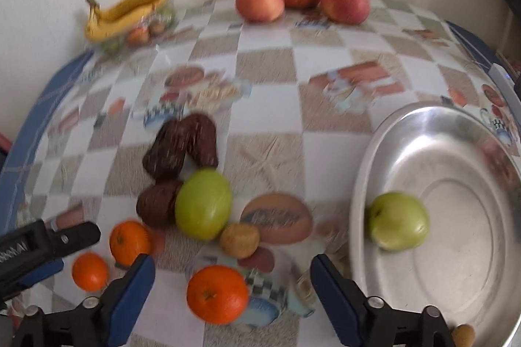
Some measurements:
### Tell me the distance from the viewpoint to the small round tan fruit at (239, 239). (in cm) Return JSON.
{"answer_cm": 13.5}

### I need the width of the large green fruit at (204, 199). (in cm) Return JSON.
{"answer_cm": 3.6}

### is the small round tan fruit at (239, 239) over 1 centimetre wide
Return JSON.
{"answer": true}

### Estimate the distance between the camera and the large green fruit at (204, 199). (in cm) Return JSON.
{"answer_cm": 13.8}

